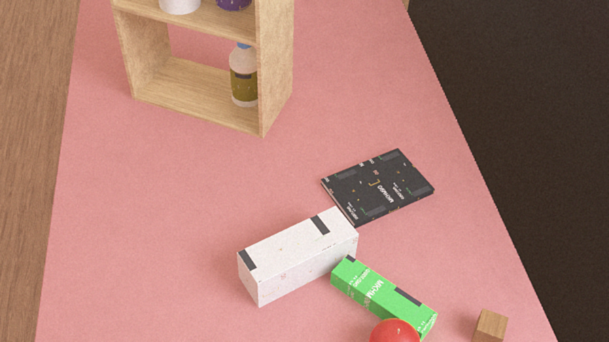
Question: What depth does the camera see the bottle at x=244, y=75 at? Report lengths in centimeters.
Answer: 123.7 centimeters.

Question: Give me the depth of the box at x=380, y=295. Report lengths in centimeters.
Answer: 98.0 centimeters.

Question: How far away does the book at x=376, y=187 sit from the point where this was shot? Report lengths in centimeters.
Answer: 115.7 centimeters.

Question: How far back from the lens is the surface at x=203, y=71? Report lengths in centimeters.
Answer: 137.1 centimeters.

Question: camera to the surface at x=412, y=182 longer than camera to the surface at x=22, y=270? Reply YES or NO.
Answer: NO.

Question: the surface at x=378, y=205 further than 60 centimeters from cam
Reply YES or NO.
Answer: YES.

